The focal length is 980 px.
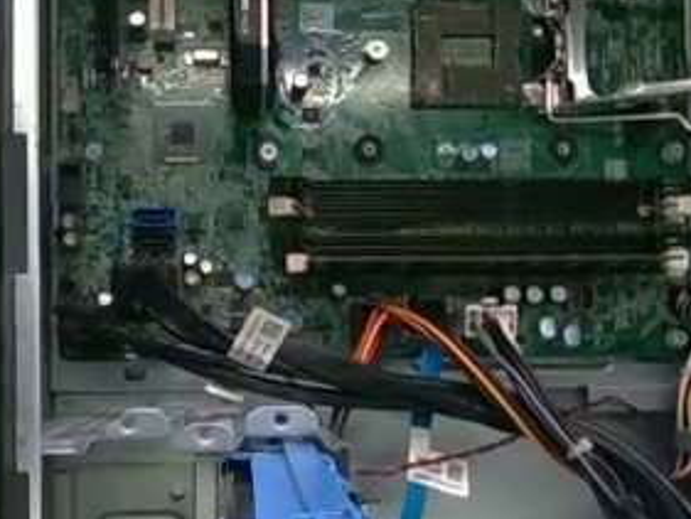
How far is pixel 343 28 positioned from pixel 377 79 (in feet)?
0.079

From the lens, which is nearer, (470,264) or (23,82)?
(23,82)

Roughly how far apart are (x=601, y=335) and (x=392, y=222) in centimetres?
9.3

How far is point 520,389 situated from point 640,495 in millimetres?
50

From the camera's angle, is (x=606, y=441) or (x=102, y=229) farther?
(x=102, y=229)

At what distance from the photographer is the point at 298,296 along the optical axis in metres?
0.371

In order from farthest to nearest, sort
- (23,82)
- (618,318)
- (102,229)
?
(618,318) → (102,229) → (23,82)

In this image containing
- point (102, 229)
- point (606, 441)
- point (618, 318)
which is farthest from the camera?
point (618, 318)

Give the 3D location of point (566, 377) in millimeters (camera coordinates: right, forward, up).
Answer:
(86, 391, -47)

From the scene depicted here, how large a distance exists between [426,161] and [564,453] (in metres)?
0.125

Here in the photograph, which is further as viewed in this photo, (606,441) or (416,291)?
(416,291)

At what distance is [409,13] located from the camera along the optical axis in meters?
0.389

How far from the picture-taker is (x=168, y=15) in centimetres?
36.3

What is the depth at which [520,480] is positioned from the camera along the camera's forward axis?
15.56 inches

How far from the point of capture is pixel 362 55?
1.265 ft

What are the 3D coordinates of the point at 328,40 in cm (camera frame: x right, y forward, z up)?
(-0.8, 38.5, 8.4)

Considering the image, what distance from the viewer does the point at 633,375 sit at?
0.393 meters

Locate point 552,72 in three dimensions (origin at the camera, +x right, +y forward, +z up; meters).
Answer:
(0.078, 0.389, 0.071)

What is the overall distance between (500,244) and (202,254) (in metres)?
0.111

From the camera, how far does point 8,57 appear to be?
8.56 inches

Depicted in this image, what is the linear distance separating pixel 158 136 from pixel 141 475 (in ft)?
0.432

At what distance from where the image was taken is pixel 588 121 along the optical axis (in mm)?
394

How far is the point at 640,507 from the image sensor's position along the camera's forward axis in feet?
1.047
